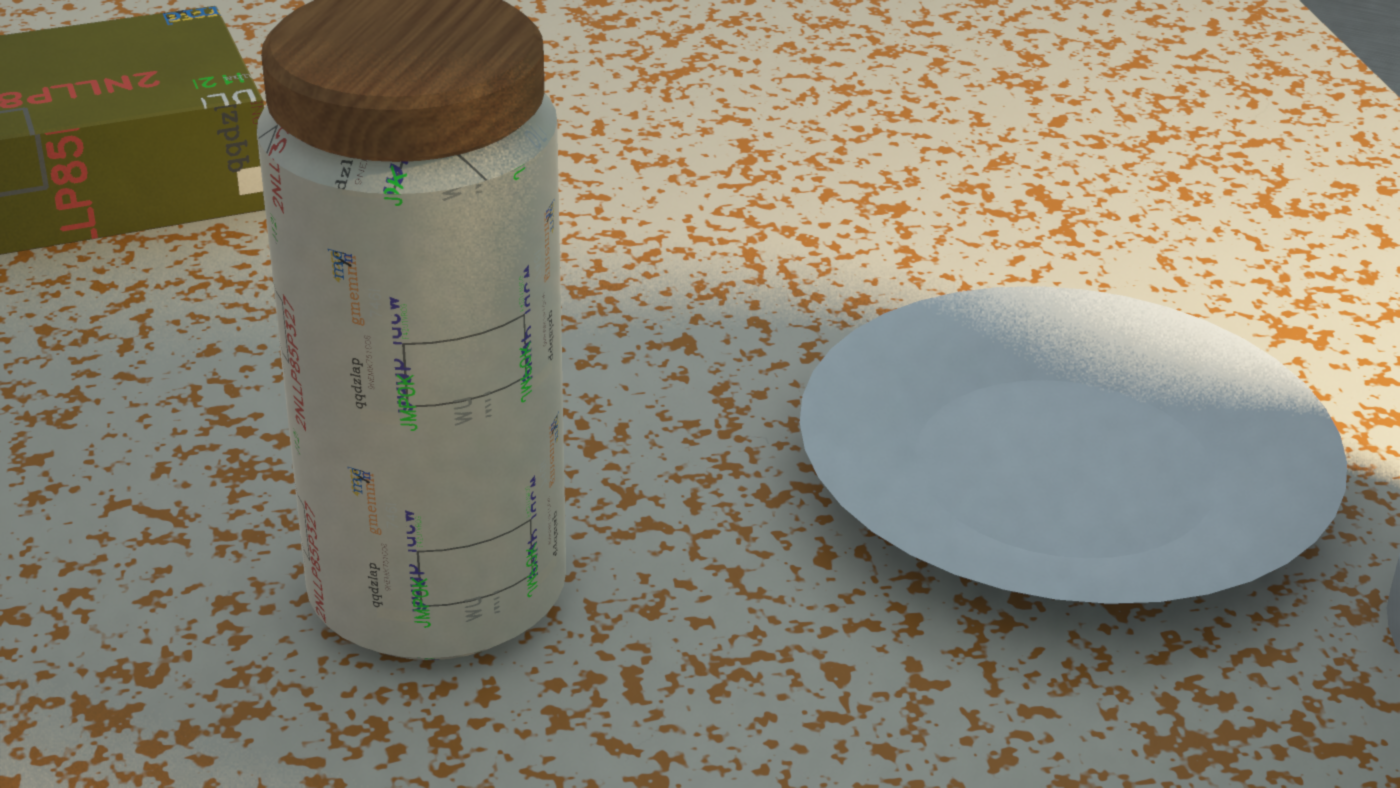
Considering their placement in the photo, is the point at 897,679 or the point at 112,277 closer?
the point at 897,679

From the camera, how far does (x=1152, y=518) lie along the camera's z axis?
57.4 cm

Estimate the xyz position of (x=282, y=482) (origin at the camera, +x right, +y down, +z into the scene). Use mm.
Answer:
(-113, 24, 586)

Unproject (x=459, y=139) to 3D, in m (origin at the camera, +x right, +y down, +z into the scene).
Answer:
(-0.050, -0.052, 0.448)

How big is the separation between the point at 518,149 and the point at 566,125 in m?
0.302

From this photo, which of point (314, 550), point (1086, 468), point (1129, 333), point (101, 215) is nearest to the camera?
point (314, 550)

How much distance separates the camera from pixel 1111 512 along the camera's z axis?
0.576 m

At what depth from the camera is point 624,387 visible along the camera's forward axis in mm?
627

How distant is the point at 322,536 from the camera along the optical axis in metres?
0.512

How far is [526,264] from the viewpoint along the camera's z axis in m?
0.474

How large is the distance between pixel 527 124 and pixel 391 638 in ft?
0.435

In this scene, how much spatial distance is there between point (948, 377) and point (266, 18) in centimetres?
34.2

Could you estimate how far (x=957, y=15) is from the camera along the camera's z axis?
841mm

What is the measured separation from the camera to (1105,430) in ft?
1.991

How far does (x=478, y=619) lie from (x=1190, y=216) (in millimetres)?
313

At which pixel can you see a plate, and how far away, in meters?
(1073,444), 0.601 meters

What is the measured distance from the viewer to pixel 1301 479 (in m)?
0.574

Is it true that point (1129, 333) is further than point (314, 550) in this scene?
Yes
